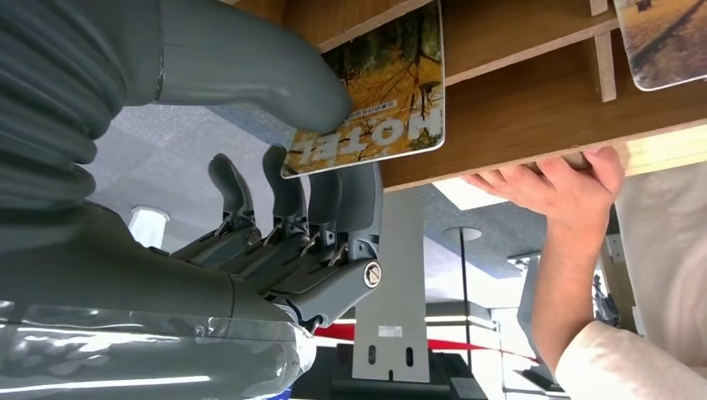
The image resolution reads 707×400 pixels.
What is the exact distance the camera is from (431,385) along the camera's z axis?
0.97 meters

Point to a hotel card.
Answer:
(375,91)
